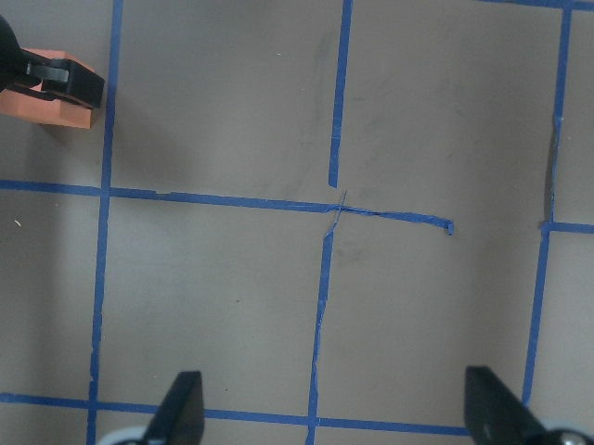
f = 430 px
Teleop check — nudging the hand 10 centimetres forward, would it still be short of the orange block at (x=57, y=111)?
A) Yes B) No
A) Yes
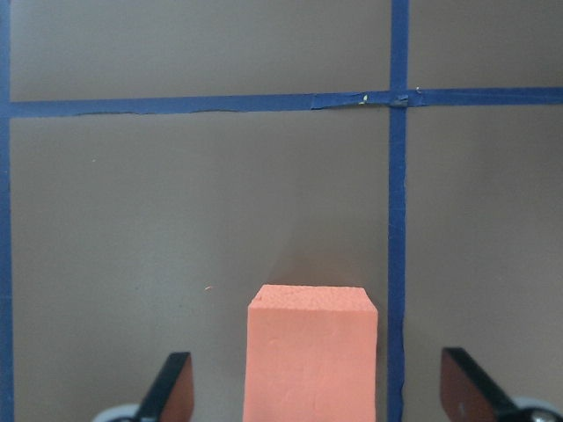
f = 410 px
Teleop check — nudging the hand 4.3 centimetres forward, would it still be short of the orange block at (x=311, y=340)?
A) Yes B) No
B) No
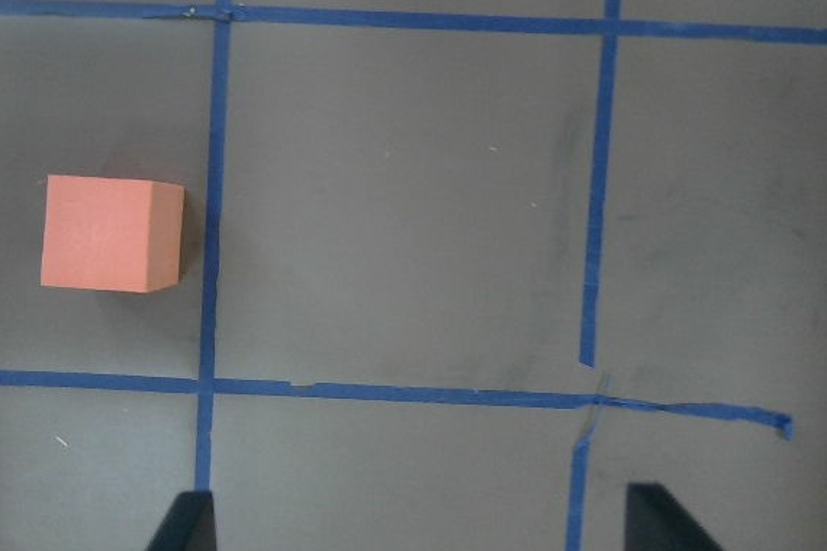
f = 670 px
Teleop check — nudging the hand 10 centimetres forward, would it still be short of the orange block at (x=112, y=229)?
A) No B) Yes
B) Yes
